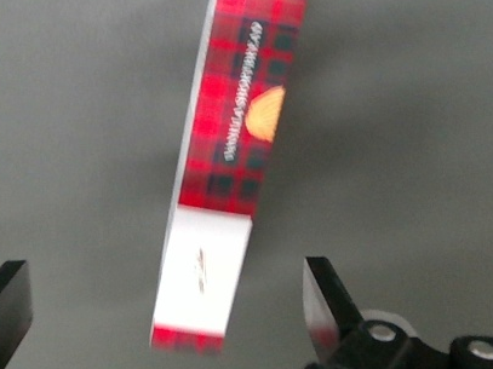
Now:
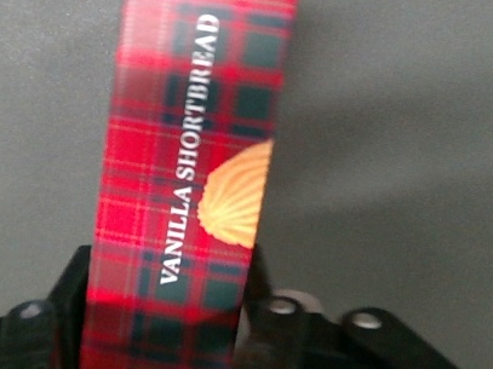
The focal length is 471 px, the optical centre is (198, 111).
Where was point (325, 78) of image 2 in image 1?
[303, 38]
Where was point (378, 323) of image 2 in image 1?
on the gripper
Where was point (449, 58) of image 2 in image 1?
[384, 27]
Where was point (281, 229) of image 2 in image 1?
hidden
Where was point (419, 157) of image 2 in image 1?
[360, 91]
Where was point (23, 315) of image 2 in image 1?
on the gripper
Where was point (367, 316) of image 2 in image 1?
on the gripper
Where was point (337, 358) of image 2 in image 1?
on the gripper
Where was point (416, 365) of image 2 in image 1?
on the gripper
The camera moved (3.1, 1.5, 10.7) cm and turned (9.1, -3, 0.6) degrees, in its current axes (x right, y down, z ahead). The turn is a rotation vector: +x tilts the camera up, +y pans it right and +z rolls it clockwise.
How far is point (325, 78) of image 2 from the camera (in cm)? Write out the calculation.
In image 1: (303, 38)
Lens distortion: small
With the camera's turn undone = (303, 38) rotated by (-9.1, 3, -0.6) degrees = (327, 112)
Shift in y = 112 - 78 = 34 px
Pixels from centre = 112 - 111 = 1 px
Depth = (focal length × move down - pixels from centre × move ahead) / shift = (471 × 1.5 - 1 × 10.7) / 34 = (706.5 - 10.7) / 34 = 695.8 / 34 = 20.5 cm
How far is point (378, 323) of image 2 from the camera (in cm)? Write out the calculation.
In image 1: it moves with the camera, so can't triangulate
Depth ≈ 10.3 cm
